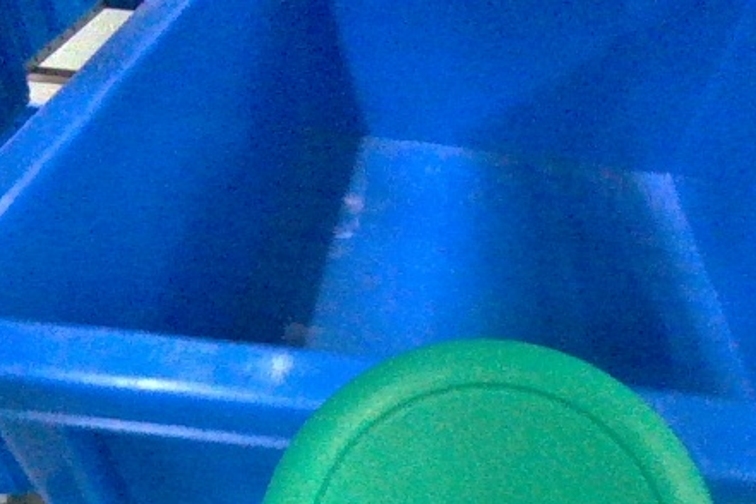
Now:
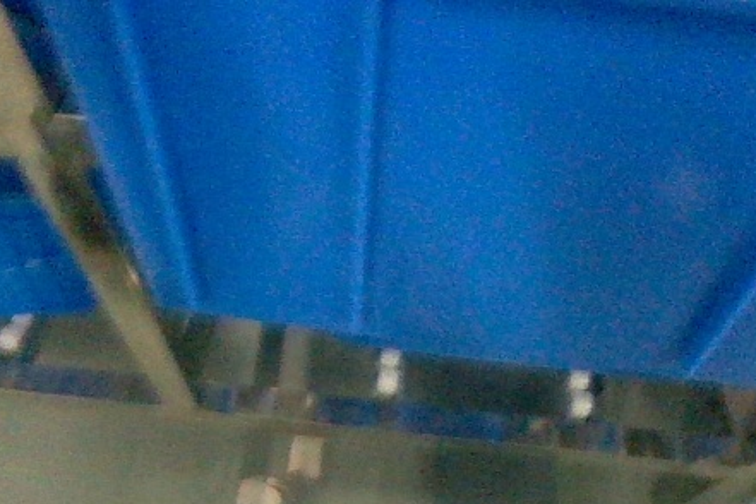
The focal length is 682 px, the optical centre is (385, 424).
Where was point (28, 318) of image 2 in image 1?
[5, 495]
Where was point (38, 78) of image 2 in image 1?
hidden
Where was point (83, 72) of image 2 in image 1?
[43, 482]
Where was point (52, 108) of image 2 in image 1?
hidden
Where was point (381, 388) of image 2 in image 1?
out of view
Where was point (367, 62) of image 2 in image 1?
hidden
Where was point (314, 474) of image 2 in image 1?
out of view
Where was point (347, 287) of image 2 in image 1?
out of view
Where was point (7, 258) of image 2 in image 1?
out of view
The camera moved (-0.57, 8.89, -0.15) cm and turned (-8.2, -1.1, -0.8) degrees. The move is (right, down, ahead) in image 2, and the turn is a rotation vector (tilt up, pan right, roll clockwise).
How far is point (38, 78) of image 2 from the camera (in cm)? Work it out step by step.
In image 1: hidden, so can't triangulate
Depth ≈ 34.6 cm
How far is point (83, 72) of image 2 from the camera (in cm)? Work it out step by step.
In image 1: (43, 482)
Lens distortion: small
With the camera's turn undone = (43, 482) rotated by (8.2, 1.1, 0.8) degrees = (60, 379)
Shift in y = 379 - 72 = 307 px
Pixels from centre = 379 - 424 = -45 px
Depth = (focal length * move down - pixels from centre * move ahead) / shift = (682 * 8.89 - (-45) * (-0.15)) / 307 = (6062.98 - 6.75) / 307 = 6056.23 / 307 = 19.7 cm
